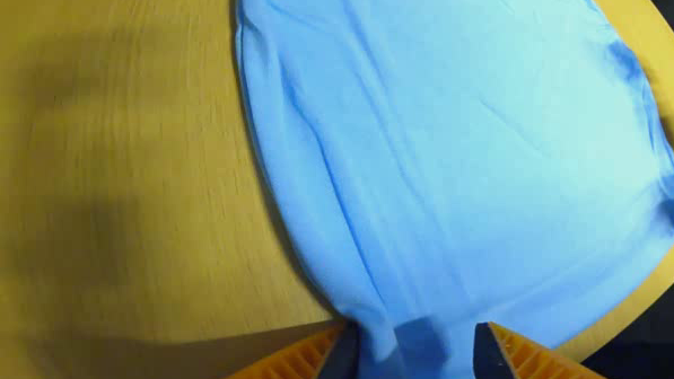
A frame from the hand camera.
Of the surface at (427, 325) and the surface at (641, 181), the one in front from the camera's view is the surface at (427, 325).
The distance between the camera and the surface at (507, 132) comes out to 20 cm.
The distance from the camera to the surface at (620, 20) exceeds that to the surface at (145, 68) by 18 cm.
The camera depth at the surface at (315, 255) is 15 cm.
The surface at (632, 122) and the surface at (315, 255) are 32 cm apart.
